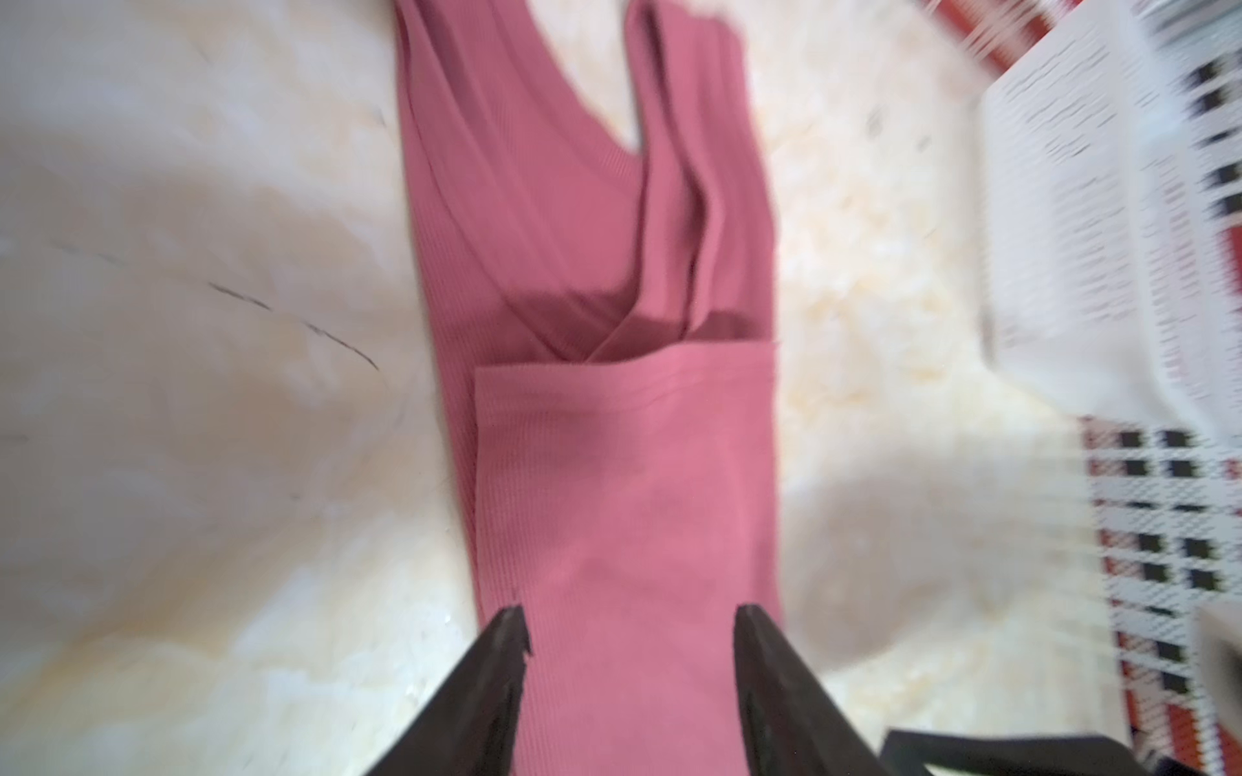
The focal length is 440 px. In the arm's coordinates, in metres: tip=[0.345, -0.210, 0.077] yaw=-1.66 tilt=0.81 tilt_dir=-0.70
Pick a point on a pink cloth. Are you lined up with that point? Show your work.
Pink cloth: pixel (597, 254)
Where the gripper would land if lowered vertically: (527, 573)
Offset right in the image ≈ 0.030 m
Offset up in the image ≈ 0.120 m
Image right, in the arm's axes = (cos(yaw), sin(yaw)) = (cos(-1.66), sin(-1.66)) = (-0.089, -0.996)
Image up, in the arm's axes = (-sin(yaw), cos(yaw)) = (0.996, -0.089)
Move = offset right × image right + offset up × image up = 0.030 × (-0.089, -0.996) + 0.120 × (0.996, -0.089) = (0.117, -0.041) m
New position = tip + move = (0.345, -0.210) + (0.117, -0.041) = (0.462, -0.251) m
Distance to move = √(0.117² + (-0.041)²) = 0.124 m
Lined up (within 0.02 m)? 0.124 ≥ 0.02, so no
